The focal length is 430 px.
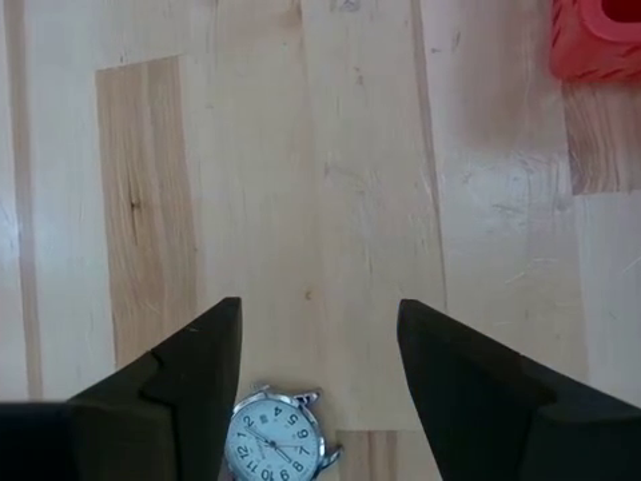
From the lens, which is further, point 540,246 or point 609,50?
point 540,246

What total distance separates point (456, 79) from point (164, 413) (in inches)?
5.87

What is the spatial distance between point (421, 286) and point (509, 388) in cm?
9.5

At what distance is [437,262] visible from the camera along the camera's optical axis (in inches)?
6.30

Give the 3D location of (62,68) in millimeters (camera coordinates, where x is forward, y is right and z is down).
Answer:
(178, -112, -74)

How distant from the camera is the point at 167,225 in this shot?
171 mm

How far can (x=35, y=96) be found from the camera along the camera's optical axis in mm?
179

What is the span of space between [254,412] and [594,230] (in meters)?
0.135

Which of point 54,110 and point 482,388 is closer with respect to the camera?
point 482,388

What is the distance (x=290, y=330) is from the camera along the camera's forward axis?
0.543ft

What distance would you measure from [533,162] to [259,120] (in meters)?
0.100

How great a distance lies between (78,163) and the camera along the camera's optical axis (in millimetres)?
176

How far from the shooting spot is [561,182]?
0.156 metres

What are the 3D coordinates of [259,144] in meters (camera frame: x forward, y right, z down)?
(0.168, -0.024, -0.037)

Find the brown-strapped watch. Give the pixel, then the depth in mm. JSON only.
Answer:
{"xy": [278, 438], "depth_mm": 157}

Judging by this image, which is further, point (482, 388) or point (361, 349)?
point (361, 349)

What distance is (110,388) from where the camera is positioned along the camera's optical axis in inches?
2.35

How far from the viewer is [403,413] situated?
0.161 meters
